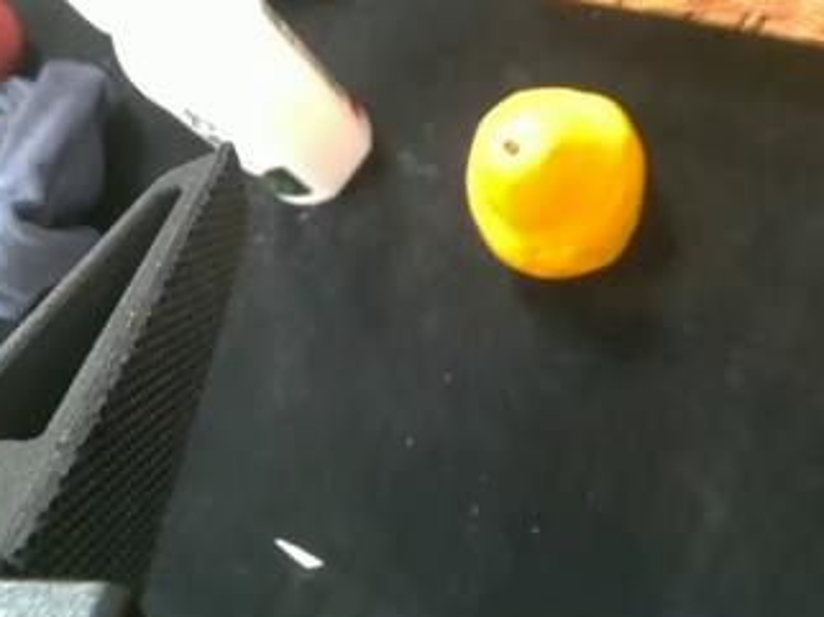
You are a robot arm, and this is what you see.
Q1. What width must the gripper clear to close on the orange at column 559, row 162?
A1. Something like 0.066 m.

